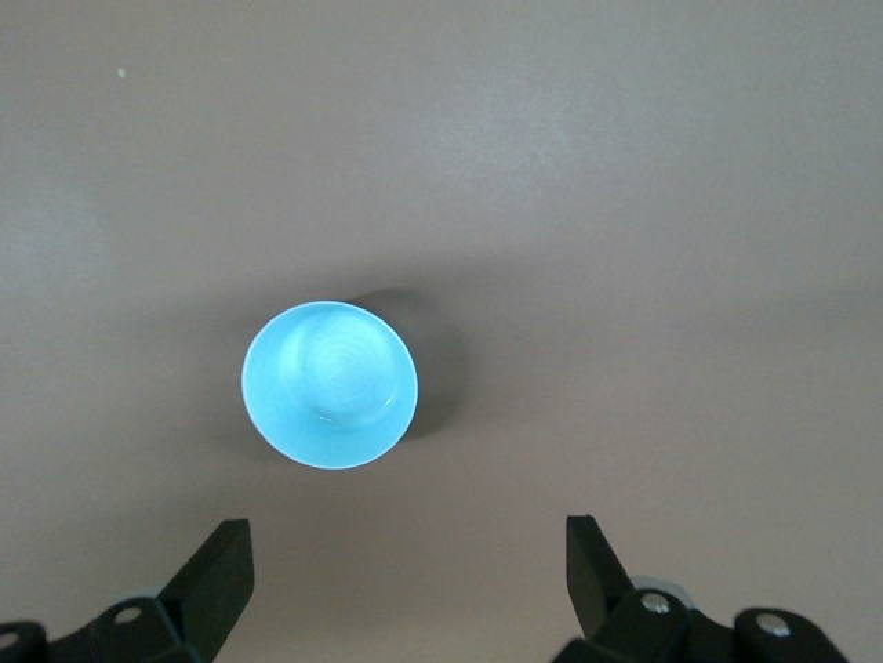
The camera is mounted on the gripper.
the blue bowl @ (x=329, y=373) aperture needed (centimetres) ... 12
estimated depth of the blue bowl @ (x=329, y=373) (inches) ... 16
